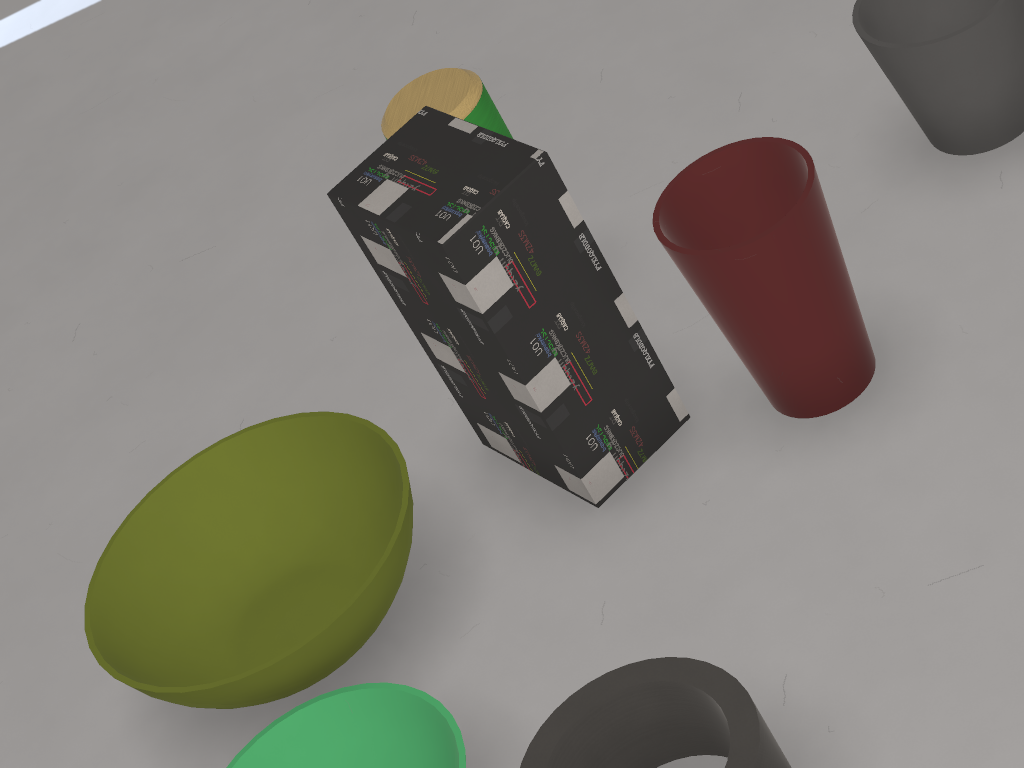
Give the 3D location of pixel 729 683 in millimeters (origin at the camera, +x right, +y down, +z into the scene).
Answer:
(83, 114, 919)

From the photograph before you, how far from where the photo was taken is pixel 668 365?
1146 millimetres

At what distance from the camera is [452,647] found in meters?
1.071

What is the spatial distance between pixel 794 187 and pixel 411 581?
0.252 m

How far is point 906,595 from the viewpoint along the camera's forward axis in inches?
38.53

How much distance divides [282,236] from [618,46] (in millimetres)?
218

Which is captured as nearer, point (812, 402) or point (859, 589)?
point (859, 589)

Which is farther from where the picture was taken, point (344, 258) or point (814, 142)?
point (344, 258)

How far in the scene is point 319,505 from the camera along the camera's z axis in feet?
3.785

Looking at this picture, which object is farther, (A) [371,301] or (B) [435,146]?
(A) [371,301]

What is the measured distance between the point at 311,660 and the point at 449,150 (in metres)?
0.227

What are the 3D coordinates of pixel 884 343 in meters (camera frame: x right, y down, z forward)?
(0.168, -0.018, 1.092)

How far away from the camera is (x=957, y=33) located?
1101mm

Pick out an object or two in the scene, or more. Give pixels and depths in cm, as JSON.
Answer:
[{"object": "cup", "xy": [770, 274], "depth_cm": 101.2}, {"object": "bowl", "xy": [255, 564], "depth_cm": 115.8}]

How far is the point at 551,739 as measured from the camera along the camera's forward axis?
0.938m

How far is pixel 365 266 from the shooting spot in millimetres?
1315

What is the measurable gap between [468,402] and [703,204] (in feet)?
0.498

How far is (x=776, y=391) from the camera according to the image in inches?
42.15
